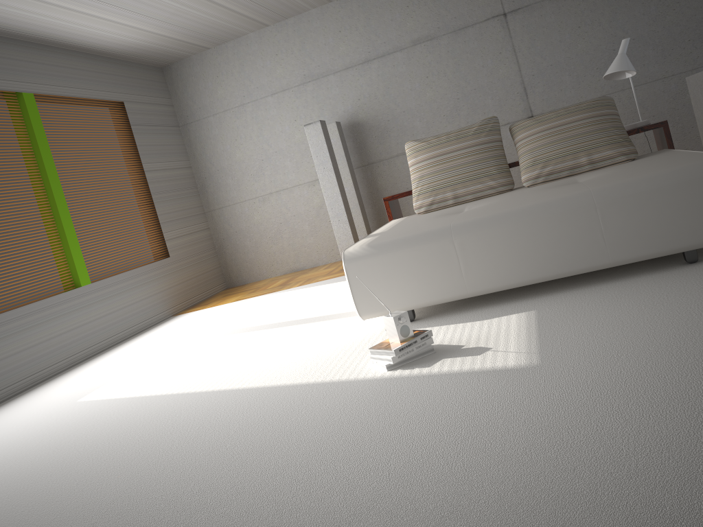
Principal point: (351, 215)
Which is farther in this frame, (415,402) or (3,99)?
(3,99)

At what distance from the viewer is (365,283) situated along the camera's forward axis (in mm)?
3601

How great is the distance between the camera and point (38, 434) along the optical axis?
3.51 m

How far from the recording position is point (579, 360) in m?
2.32

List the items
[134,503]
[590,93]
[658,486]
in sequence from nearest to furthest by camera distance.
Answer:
[658,486] → [134,503] → [590,93]

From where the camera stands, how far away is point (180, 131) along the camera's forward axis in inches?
326

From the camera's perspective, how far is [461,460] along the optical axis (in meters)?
1.81

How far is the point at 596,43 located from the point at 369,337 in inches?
192

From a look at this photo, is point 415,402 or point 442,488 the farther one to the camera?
point 415,402

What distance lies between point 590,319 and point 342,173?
4.83 metres

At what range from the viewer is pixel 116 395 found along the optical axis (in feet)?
12.8

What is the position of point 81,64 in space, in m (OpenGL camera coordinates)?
(-2.97, 1.66, -6.67)

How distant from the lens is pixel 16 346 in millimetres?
4998

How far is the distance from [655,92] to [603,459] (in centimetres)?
603

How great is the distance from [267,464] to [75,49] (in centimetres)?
585

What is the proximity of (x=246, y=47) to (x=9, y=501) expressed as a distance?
630 cm

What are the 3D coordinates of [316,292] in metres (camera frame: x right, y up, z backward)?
(-0.33, -0.74, -5.79)

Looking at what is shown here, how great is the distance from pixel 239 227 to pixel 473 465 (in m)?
6.73

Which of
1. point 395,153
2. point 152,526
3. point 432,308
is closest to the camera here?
point 152,526

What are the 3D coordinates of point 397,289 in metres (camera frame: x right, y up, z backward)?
(0.27, -0.43, -3.55)

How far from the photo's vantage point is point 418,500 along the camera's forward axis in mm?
1665

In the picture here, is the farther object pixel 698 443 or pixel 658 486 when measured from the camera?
pixel 698 443

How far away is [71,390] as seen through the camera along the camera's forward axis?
4468mm
